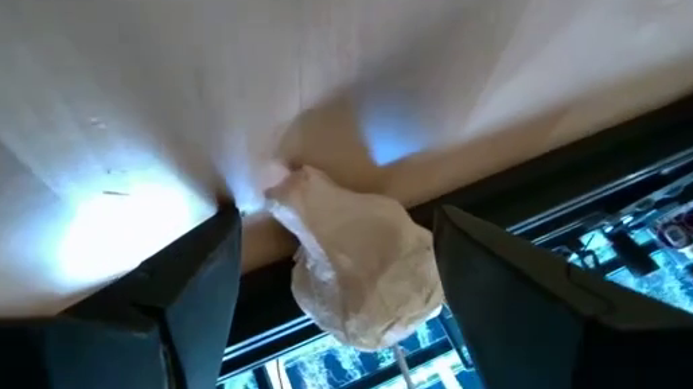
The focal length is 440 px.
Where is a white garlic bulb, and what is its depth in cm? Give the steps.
Position in the image: (359, 268)
Edges: (340, 188), (386, 347)
Apparent size = sqrt((386 - 340)^2 + (347 - 188)^2) = 166 px
True size ≈ 4.1 cm
Depth = focal length * true size / apparent size = 440 * 4.1 / 166 = 10.9 cm
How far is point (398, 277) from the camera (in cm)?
10.5
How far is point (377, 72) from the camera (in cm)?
8.4
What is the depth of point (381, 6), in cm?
7.1
